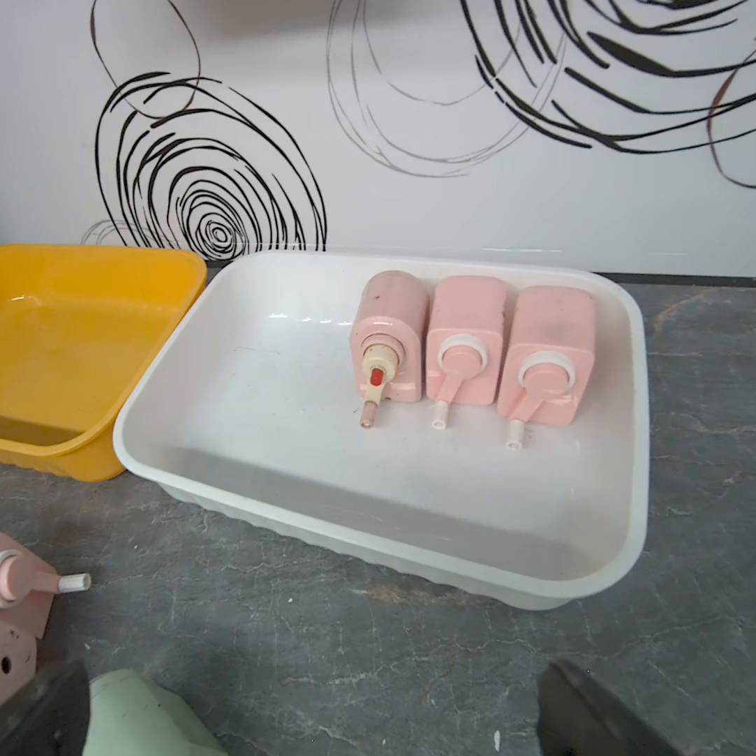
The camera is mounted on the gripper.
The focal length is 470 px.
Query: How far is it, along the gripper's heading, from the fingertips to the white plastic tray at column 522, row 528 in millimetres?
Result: around 196mm
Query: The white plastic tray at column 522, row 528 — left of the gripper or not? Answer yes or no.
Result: no
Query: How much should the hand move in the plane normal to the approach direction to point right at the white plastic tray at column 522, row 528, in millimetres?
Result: right: 144mm, down: 121mm
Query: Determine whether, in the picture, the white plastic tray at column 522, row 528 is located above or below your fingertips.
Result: above
